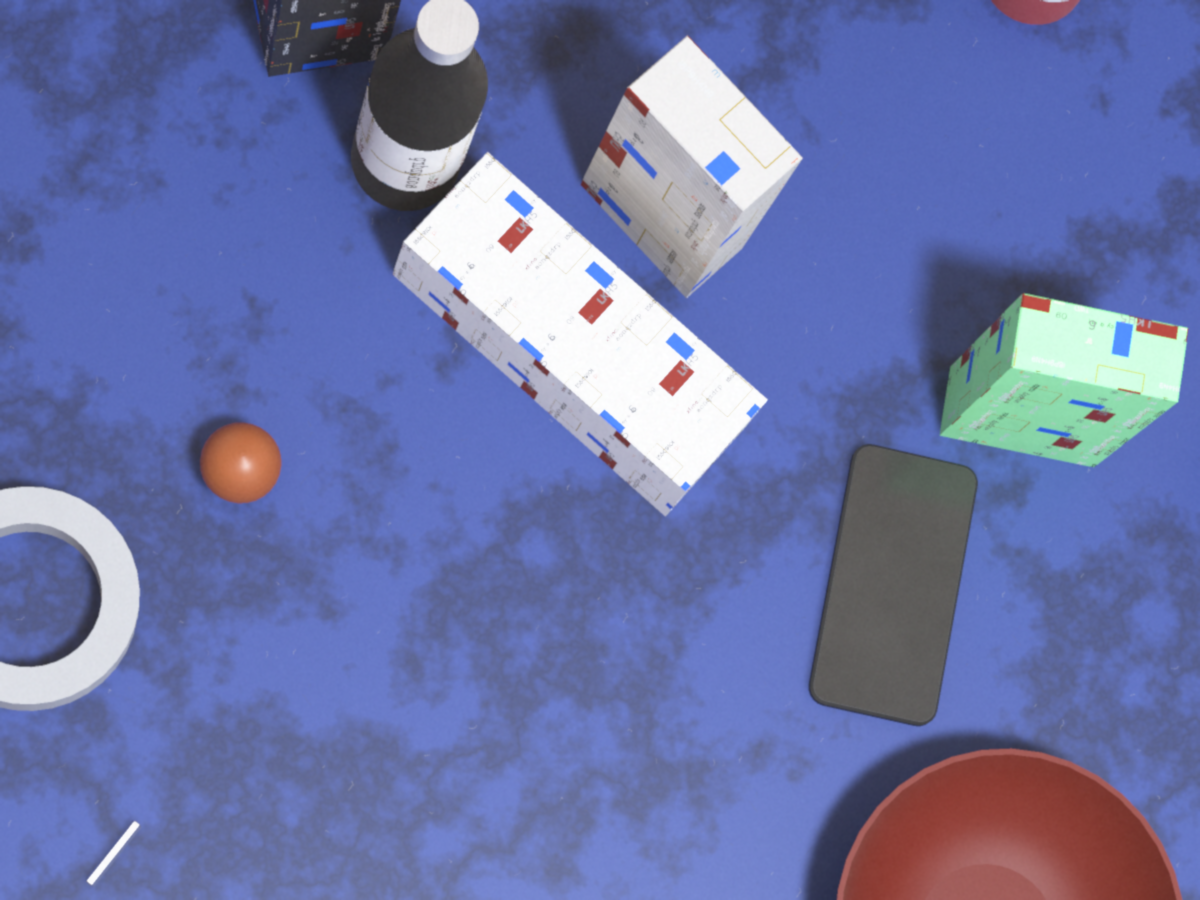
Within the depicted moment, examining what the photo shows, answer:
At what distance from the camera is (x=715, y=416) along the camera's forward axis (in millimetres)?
2036

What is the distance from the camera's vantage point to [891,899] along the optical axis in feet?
6.747

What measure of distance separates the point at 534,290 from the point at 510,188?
5.7 cm

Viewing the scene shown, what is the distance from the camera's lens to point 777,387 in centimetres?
211.7

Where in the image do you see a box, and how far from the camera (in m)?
[576, 334], 2.035 m

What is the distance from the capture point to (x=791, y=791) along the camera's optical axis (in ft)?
6.797

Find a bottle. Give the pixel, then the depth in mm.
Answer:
(421, 109), 1955 mm

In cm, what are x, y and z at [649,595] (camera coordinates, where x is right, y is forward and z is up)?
(2.7, 208.3, -7.8)

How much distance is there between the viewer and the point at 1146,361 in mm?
1975

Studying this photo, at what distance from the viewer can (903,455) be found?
2.111m

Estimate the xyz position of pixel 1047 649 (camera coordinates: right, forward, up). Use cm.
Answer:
(24.3, 210.8, -10.8)

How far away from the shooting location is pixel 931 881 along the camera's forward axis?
6.782 feet

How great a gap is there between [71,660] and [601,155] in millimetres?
385

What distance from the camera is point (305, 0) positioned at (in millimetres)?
1995

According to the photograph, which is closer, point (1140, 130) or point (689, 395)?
point (689, 395)

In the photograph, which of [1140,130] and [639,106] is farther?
[1140,130]

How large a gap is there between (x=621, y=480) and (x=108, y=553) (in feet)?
0.918

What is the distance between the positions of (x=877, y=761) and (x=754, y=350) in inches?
9.21
